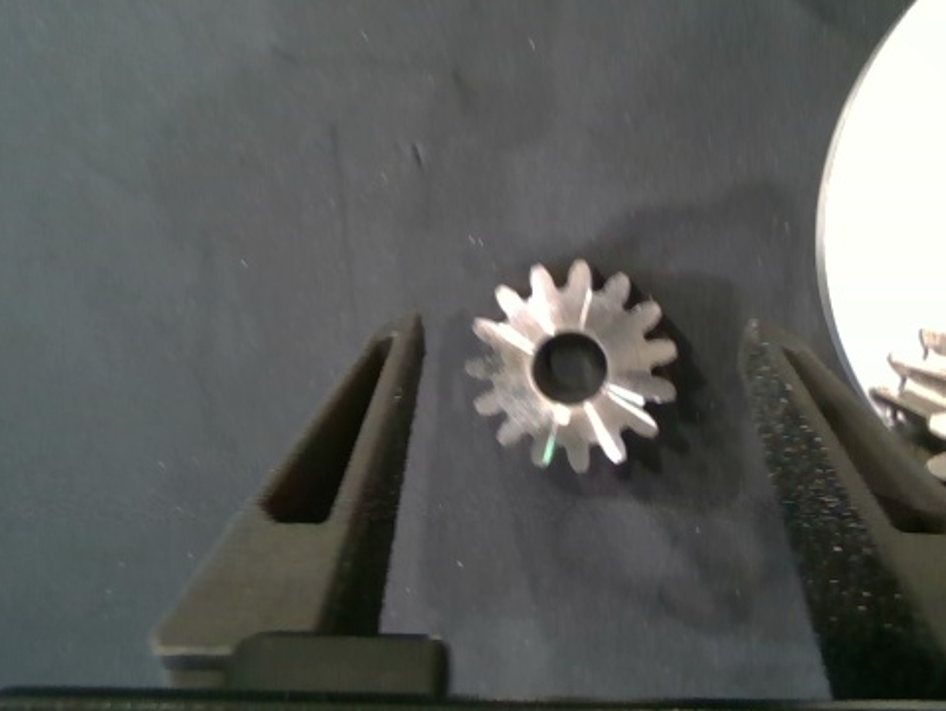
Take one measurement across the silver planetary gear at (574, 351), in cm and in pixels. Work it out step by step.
Actual size ≈ 3.7 cm
Opposite edges: (560, 447), (588, 265)
Apparent size = sqrt((588 - 560)^2 + (447 - 265)^2) = 184 px
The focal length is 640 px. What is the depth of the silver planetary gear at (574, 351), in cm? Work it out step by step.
Depth = focal length * actual size / apparent size = 640 * 3.7 / 184 = 12.9 cm
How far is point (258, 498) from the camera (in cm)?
8.0
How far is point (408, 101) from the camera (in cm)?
14.8
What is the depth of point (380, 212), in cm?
15.3
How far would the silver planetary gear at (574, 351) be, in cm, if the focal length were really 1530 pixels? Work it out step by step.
Depth = focal length * actual size / apparent size = 1530 * 3.7 / 184 = 30.8 cm
